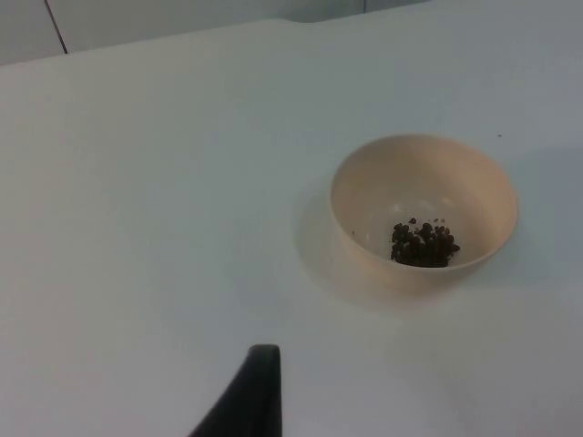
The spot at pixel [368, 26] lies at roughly 0.728 metres from the camera.
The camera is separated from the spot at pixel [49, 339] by 0.443 metres.
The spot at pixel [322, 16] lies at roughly 0.768 metres from the camera.
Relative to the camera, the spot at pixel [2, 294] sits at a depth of 0.472 metres.
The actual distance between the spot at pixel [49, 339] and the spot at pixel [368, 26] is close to 0.535 metres.
